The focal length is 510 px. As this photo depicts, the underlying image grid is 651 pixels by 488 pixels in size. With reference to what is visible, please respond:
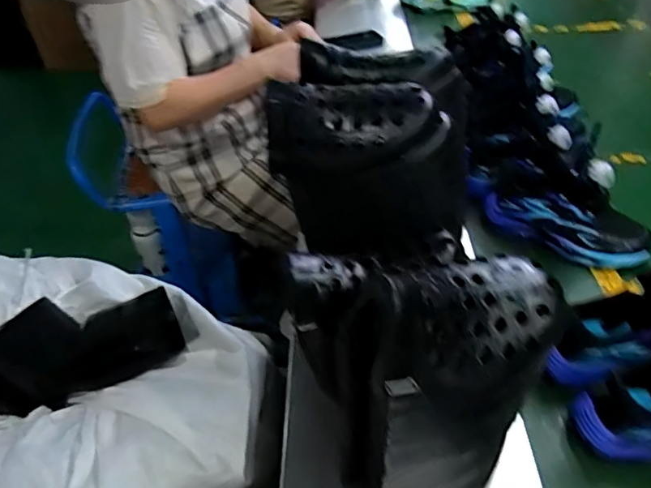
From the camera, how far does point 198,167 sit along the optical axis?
101.7cm

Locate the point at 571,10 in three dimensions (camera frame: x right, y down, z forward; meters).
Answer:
(0.868, -0.824, 1.814)

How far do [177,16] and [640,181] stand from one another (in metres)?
0.810

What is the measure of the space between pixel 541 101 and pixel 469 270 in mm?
570

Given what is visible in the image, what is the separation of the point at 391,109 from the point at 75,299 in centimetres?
58.3

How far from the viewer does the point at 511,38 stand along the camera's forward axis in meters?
0.998

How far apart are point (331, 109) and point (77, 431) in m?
0.423

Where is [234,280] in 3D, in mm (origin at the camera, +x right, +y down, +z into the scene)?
(-240, 97, 1359)

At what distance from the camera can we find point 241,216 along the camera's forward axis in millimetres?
1076

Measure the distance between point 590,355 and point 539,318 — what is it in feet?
0.860

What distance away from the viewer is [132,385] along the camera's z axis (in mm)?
605

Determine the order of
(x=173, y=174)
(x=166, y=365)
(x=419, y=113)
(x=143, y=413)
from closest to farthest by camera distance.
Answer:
1. (x=419, y=113)
2. (x=143, y=413)
3. (x=166, y=365)
4. (x=173, y=174)

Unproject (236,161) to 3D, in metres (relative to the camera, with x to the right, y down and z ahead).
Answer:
(-0.181, -0.167, 1.041)

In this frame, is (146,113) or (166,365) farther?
(146,113)

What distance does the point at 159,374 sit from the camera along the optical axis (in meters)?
0.614

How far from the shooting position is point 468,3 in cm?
143.2

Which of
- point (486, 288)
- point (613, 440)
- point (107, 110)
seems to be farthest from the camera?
point (107, 110)

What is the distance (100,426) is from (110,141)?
1024 mm

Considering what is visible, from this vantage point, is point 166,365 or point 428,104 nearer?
point 428,104

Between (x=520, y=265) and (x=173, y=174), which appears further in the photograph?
(x=173, y=174)

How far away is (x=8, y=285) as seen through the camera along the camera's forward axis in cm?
77.3

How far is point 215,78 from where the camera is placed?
86.7 centimetres

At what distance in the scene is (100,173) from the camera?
1455 millimetres
